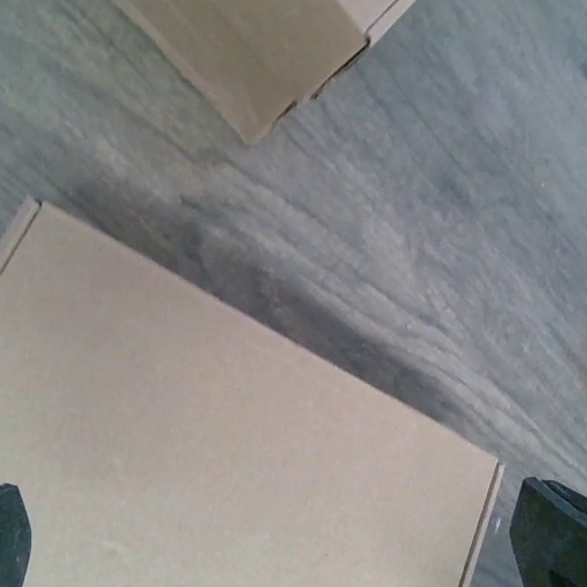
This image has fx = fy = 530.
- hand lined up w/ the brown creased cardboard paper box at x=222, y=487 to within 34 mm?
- No.
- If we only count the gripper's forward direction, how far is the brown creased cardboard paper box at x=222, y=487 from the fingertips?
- Along the tool axis, the brown creased cardboard paper box at x=222, y=487 sits beyond the tool tip by 94 mm.
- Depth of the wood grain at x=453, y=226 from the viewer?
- The depth of the wood grain at x=453, y=226 is 358 mm.
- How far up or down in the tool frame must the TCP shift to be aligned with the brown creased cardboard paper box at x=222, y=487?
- The TCP, moving up or down in gripper coordinates to center on the brown creased cardboard paper box at x=222, y=487, needs to go 80 mm down.
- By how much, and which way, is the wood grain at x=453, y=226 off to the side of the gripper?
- The left/right displacement of the wood grain at x=453, y=226 relative to the tool tip is 125 mm to the right.
